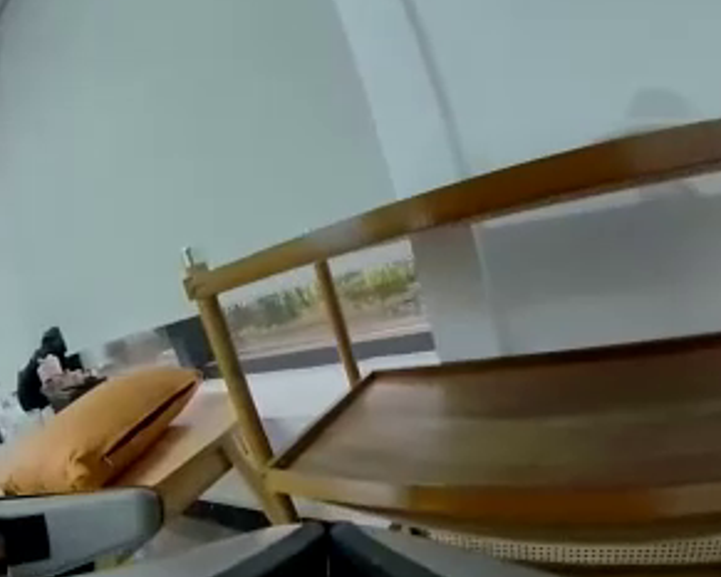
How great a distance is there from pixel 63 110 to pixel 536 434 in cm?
170.1

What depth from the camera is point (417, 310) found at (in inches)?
32.93

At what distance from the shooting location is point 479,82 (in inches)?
18.77

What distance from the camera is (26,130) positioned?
1.280m

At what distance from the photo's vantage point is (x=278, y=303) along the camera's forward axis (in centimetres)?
102.5

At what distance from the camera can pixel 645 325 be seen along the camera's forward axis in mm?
443

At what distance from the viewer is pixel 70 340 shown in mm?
1434

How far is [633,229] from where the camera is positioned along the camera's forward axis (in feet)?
1.436

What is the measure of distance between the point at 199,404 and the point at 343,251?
1.855ft

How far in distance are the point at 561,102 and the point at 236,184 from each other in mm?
688

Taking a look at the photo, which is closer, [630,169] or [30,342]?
[630,169]

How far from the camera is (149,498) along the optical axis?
136mm

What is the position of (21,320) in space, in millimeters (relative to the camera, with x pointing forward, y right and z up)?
(1702, -1963, -123)

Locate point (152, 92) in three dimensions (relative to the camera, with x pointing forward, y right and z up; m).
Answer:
(0.916, -0.560, 0.559)

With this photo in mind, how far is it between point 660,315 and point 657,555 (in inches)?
15.98

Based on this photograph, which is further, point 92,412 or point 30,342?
point 30,342

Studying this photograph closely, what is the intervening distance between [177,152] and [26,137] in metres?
1.107

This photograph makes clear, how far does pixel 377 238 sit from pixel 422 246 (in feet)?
1.005

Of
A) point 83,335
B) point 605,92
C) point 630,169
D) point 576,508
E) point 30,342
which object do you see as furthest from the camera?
point 30,342

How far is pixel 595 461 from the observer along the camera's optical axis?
28.1 centimetres

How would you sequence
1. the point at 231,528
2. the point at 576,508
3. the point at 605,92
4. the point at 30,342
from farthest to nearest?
the point at 30,342 → the point at 231,528 → the point at 605,92 → the point at 576,508

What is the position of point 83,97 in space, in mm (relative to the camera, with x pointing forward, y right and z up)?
(1054, -926, 688)

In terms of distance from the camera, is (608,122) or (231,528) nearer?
(608,122)
